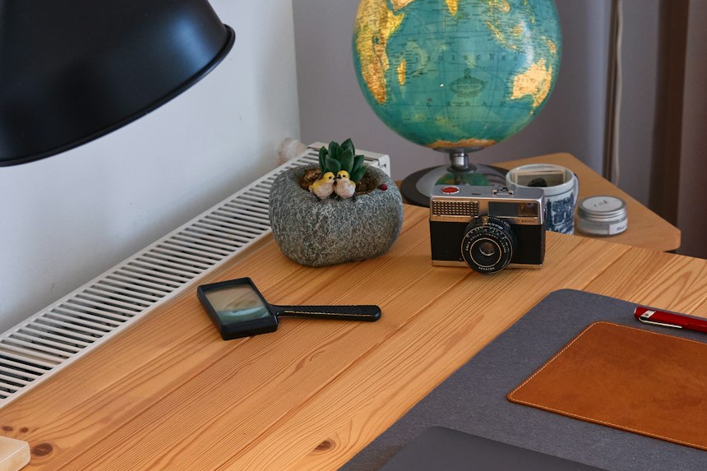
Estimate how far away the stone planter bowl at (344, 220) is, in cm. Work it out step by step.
Opposite edges: (268, 216), (403, 216)
Actual span ~ 14.3 cm
Span in pixels = 403 - 268 = 135 px
Focal length ~ 1240 px
Depth = focal length * actual span / span in pixels = 1240 * 14.3 / 135 = 131.3 cm
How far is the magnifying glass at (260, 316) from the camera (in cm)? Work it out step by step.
Opposite edges: (215, 326), (377, 306)
Actual span ~ 16.3 cm
Span in pixels = sqrt((377 - 215)**2 + (326 - 306)**2) = 163 px
Depth = focal length * actual span / span in pixels = 1240 * 16.3 / 163 = 124.0 cm
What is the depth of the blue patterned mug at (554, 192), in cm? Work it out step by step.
Opposite edges: (506, 185), (578, 185)
Actual span ~ 8.7 cm
Span in pixels = 578 - 506 = 72 px
Depth = focal length * actual span / span in pixels = 1240 * 8.7 / 72 = 149.8 cm
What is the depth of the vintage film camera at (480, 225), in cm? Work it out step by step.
Opposite edges: (429, 230), (546, 230)
Actual span ~ 12.2 cm
Span in pixels = 546 - 429 = 117 px
Depth = focal length * actual span / span in pixels = 1240 * 12.2 / 117 = 129.3 cm
